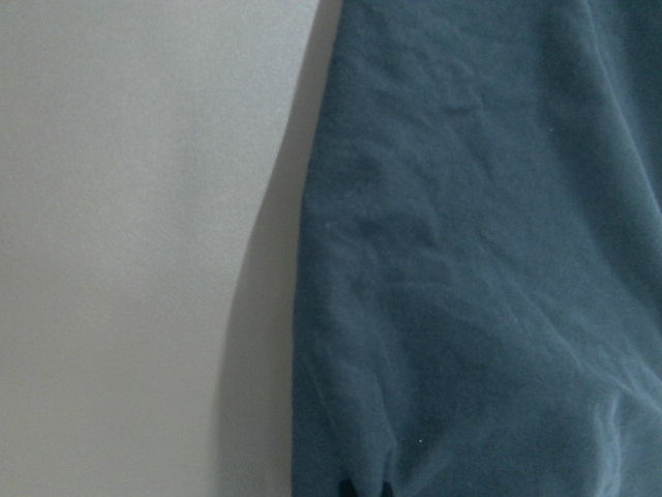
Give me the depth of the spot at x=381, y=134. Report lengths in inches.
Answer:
6.6 in
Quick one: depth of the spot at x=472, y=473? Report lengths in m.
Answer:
0.172 m
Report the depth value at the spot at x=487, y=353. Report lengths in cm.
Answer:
17.2 cm
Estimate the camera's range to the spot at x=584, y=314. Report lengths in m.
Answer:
0.207 m
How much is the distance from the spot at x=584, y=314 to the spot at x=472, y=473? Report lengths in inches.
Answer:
3.4 in
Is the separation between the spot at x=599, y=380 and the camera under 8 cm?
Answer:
no
